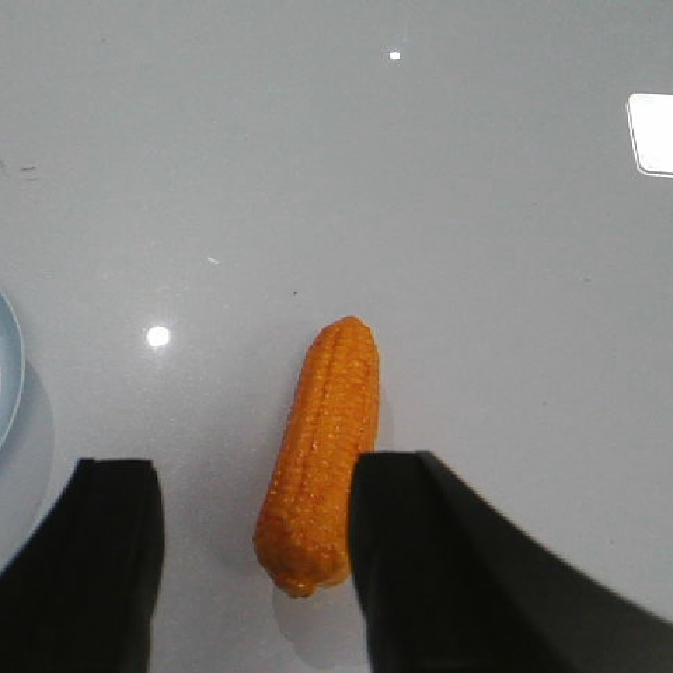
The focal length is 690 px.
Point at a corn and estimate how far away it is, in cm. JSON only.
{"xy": [334, 417], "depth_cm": 30.8}
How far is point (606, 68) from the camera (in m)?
0.478
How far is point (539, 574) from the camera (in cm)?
7.8
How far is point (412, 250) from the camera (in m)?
0.405
